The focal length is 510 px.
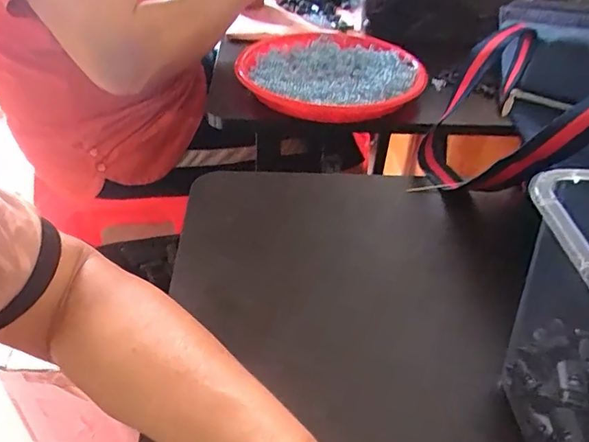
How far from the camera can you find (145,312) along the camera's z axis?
0.992ft

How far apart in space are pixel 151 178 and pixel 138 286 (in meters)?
0.58

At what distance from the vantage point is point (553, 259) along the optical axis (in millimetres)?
293

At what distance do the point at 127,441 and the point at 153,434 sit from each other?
0.58 metres

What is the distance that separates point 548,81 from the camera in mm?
449

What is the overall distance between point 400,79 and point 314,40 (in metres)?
0.16

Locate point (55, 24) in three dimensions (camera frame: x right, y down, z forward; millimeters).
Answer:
(-310, -254, 644)

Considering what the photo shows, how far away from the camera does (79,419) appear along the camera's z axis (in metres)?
0.74

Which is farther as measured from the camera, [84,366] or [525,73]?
[525,73]

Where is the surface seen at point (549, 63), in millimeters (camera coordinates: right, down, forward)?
(220, -136, 449)

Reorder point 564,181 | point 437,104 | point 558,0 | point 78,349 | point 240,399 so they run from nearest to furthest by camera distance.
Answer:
1. point 240,399
2. point 564,181
3. point 78,349
4. point 558,0
5. point 437,104

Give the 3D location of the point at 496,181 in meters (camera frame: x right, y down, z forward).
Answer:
(0.177, -0.035, 0.454)

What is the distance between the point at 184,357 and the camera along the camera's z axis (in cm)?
27.0

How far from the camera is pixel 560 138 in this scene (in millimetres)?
397

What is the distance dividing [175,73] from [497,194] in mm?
501

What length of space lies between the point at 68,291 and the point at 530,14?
1.528 feet

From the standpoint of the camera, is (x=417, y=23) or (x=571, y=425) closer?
(x=571, y=425)

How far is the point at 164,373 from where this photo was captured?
265 mm

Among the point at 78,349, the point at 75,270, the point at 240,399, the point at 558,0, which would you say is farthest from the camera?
the point at 558,0

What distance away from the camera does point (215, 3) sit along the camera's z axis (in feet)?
2.10

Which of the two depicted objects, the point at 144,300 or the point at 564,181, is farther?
the point at 144,300

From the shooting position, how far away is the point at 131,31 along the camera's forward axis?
2.055 ft
